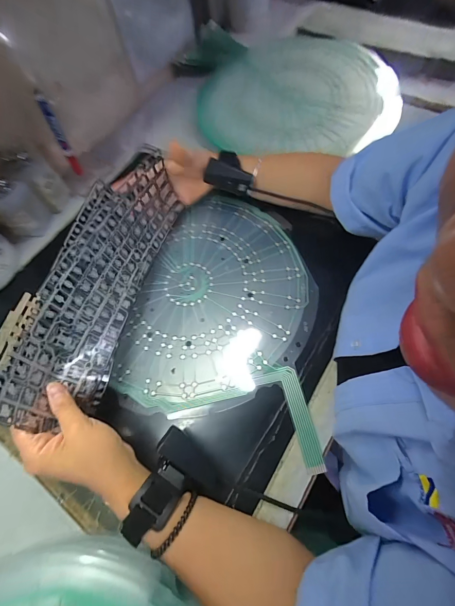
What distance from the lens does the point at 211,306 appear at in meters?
0.414

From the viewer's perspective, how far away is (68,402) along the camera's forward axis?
286 millimetres

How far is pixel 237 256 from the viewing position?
44.9cm

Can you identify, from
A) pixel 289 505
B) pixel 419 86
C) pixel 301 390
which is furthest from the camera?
pixel 419 86

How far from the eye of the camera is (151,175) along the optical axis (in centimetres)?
39.8

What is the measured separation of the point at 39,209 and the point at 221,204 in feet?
1.002

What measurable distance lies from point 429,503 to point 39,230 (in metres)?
0.609

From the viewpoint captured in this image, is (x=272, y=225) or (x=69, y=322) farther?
(x=272, y=225)

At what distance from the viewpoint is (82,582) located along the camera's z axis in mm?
238

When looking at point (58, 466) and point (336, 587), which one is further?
point (58, 466)

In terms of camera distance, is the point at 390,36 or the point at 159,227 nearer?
the point at 159,227

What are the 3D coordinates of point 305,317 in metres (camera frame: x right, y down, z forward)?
(0.108, 0.019, 0.395)

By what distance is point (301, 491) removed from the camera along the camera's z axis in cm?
31.2

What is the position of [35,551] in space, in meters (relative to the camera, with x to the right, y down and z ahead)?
(-0.173, 0.224, 0.260)

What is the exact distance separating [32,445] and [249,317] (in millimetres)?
272

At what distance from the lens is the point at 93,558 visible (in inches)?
9.91

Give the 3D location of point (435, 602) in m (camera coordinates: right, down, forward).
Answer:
(0.126, 0.181, 0.175)

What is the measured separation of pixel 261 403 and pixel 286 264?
0.203 m

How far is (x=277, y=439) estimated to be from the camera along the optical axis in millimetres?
336

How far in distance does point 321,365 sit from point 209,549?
223 millimetres

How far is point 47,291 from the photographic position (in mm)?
295

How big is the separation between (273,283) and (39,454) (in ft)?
1.083

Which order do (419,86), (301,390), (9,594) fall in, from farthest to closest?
(419,86)
(301,390)
(9,594)
